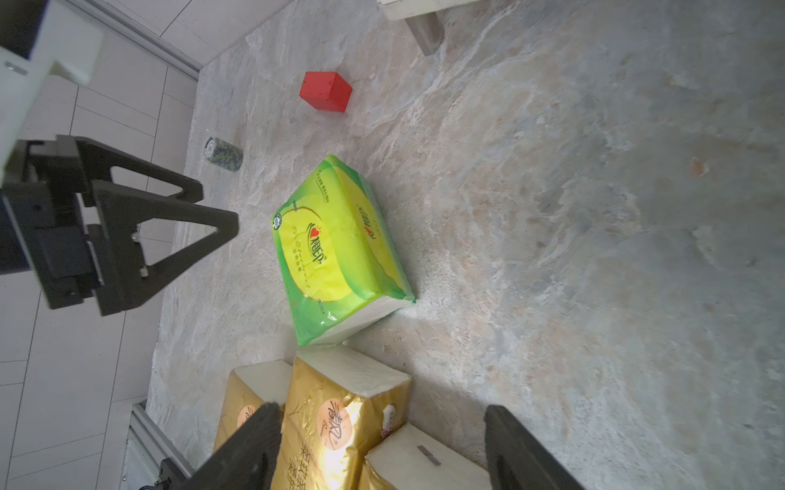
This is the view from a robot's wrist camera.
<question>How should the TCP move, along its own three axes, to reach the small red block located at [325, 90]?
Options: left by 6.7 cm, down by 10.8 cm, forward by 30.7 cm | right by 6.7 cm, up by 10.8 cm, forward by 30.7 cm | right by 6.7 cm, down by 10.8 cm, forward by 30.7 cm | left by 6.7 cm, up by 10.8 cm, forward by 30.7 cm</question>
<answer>left by 6.7 cm, up by 10.8 cm, forward by 30.7 cm</answer>
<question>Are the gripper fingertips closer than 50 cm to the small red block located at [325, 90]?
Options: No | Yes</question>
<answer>Yes</answer>
